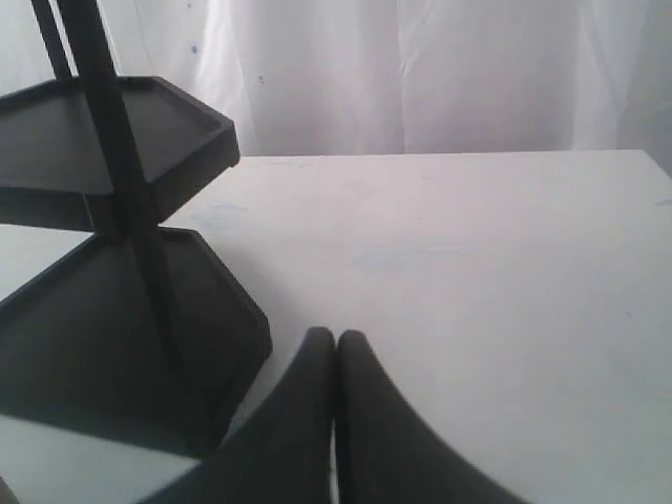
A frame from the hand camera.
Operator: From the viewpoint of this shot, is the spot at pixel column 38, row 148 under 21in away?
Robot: yes
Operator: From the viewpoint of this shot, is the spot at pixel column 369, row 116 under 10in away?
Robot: no
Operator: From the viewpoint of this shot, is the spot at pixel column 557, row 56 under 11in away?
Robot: no
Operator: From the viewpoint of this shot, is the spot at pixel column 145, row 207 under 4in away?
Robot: no
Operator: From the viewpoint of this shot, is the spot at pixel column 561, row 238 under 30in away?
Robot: yes
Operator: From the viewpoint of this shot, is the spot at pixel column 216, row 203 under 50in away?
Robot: yes
